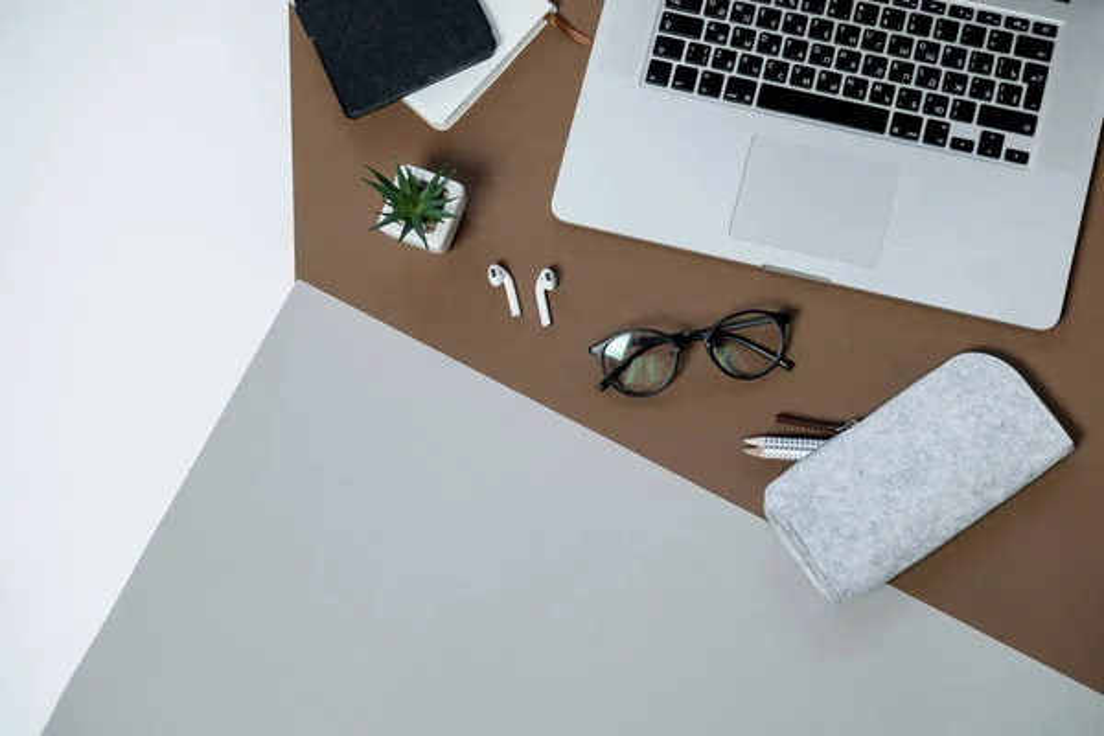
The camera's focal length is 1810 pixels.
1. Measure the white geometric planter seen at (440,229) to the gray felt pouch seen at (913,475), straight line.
1.2 ft.
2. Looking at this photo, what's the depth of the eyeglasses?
4.2 ft.
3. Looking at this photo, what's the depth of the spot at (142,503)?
4.6 ft.
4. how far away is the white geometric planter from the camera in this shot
4.3 ft.
